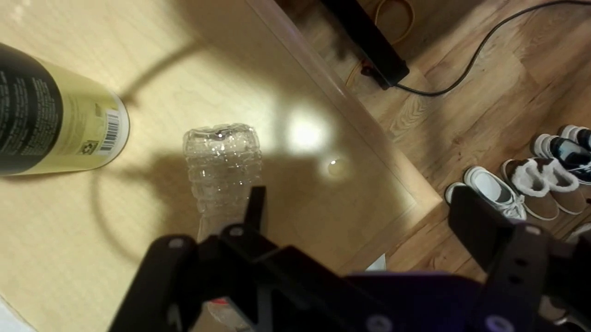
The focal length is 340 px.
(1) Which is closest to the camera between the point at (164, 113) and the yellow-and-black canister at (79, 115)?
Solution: the yellow-and-black canister at (79, 115)
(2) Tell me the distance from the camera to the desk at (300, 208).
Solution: 345 mm
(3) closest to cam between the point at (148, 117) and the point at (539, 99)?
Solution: the point at (148, 117)
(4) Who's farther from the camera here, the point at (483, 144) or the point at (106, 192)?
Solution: the point at (483, 144)
